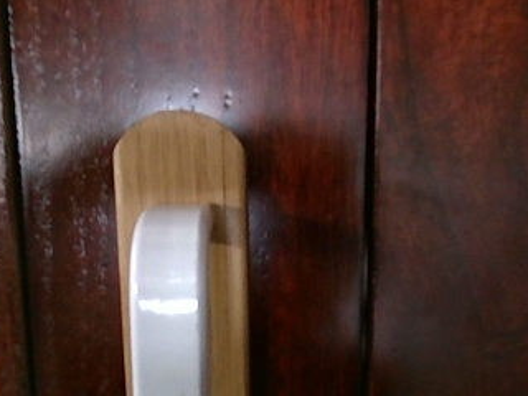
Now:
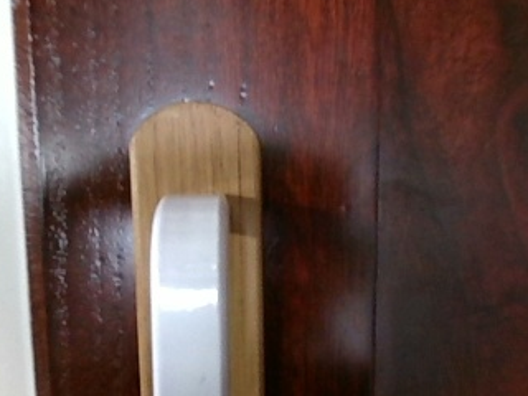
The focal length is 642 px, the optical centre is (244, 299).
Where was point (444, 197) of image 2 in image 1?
[457, 202]
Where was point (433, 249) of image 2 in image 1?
[442, 265]
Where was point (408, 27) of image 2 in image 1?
out of view
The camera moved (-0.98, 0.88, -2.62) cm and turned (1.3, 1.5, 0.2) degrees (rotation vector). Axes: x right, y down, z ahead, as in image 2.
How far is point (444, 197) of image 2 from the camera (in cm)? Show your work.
In image 1: (457, 202)
Lens distortion: small
Corrected for the turn = (457, 202) rotated by (-1.3, -1.5, -0.2) degrees = (438, 217)
Shift in y = 217 - 197 = 20 px
Pixels from centre = 217 - 299 = -82 px
Depth = (focal length * move down - pixels from centre * move ahead) / shift = (642 * 0.88 - (-82) * (-2.62)) / 20 = (564.96 - 214.84) / 20 = 350.12 / 20 = 17.5 cm
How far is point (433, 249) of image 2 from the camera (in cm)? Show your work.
In image 1: (442, 265)
Lens distortion: small
Corrected for the turn = (442, 265) rotated by (-1.3, -1.5, -0.2) degrees = (423, 279)
Shift in y = 279 - 249 = 30 px
Pixels from centre = 279 - 299 = -20 px
Depth = (focal length * move down - pixels from centre * move ahead) / shift = (642 * 0.88 - (-20) * (-2.62)) / 30 = (564.96 - 52.4) / 30 = 512.56 / 30 = 17.1 cm
